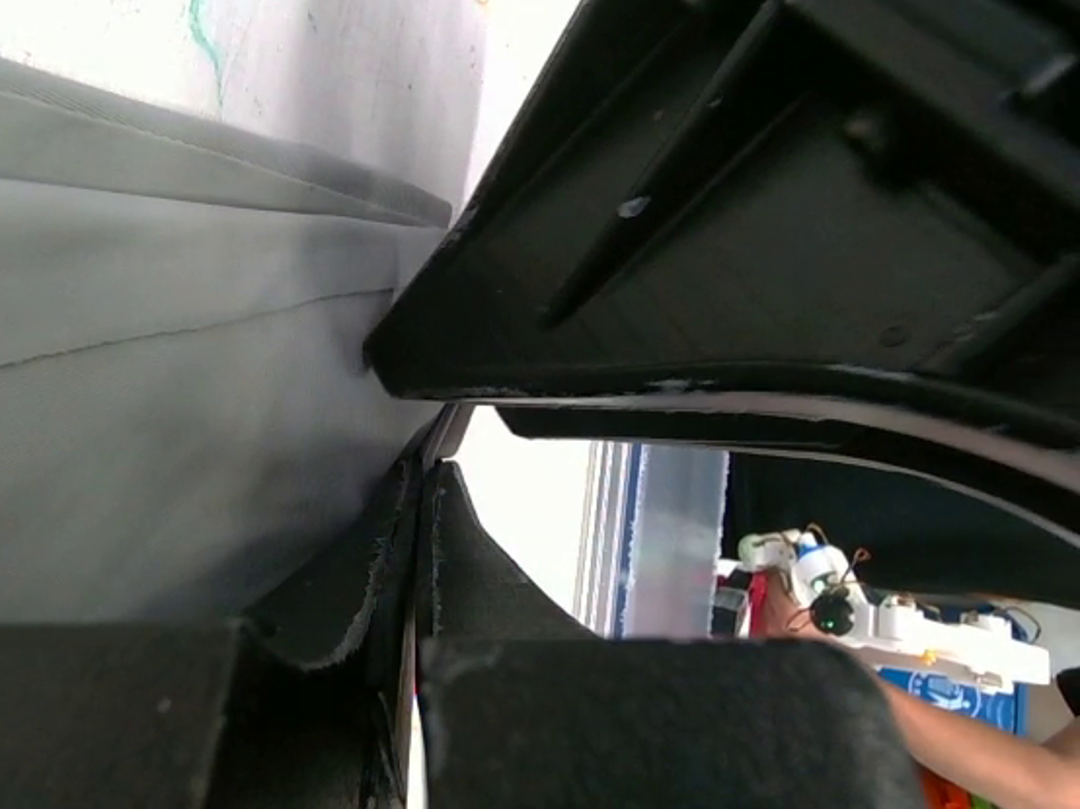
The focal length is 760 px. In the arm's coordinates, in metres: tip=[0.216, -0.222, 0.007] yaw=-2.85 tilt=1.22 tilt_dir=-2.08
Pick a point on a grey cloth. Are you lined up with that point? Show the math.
Grey cloth: pixel (112, 410)
Going straight down, the gripper lands at: (402, 469)
Offset right in the image ~ -0.068 m
Offset up in the image ~ 0.025 m
Image right, in the arm's axes = (cos(yaw), sin(yaw)) = (cos(-2.85), sin(-2.85)) = (-0.958, -0.287)
Image up, in the arm's axes = (-sin(yaw), cos(yaw)) = (0.287, -0.958)
Move = offset right * image right + offset up * image up = -0.068 * (-0.958, -0.287) + 0.025 * (0.287, -0.958) = (0.072, -0.004) m
Target = tip + move = (0.216, -0.222) + (0.072, -0.004) = (0.288, -0.226) m
Distance to move = sqrt(0.072**2 + (-0.004)**2) = 0.072 m
Lined up (within 0.02 m)? 0.072 >= 0.02, so no
